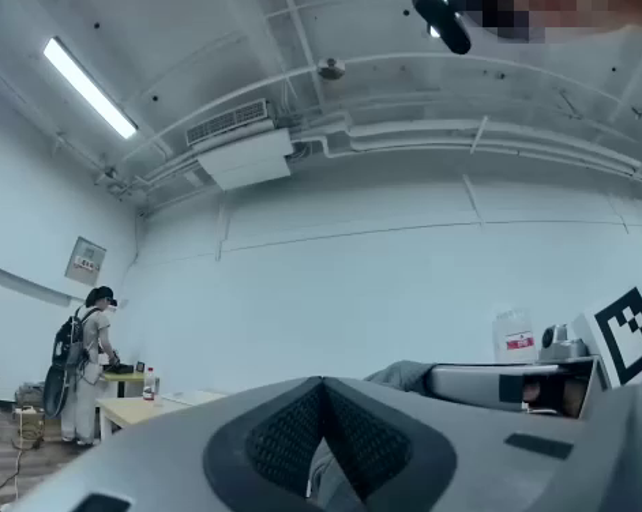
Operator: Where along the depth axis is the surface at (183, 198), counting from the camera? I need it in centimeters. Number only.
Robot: 267.8
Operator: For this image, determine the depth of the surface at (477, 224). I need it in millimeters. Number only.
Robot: 1642
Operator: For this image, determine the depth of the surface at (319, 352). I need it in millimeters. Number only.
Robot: 1507
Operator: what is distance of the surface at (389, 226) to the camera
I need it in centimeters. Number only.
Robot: 183.8
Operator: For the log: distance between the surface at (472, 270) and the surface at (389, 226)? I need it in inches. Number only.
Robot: 32.2
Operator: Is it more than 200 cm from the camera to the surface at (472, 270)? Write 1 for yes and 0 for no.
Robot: 0
